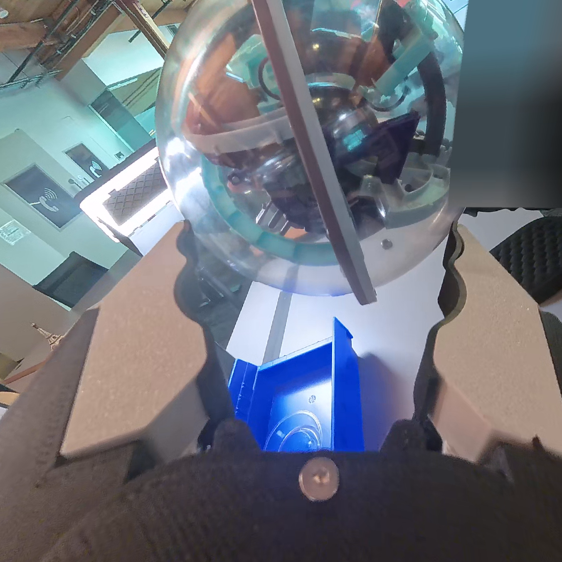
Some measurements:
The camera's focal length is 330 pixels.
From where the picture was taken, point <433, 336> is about 7.7 centimetres away.
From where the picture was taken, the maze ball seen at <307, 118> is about 8.4 centimetres away.
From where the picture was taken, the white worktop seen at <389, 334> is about 57.9 centimetres away.
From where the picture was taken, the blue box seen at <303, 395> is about 62.1 centimetres away.
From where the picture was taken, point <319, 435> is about 53.4 centimetres away.
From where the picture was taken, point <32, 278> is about 463.2 centimetres away.
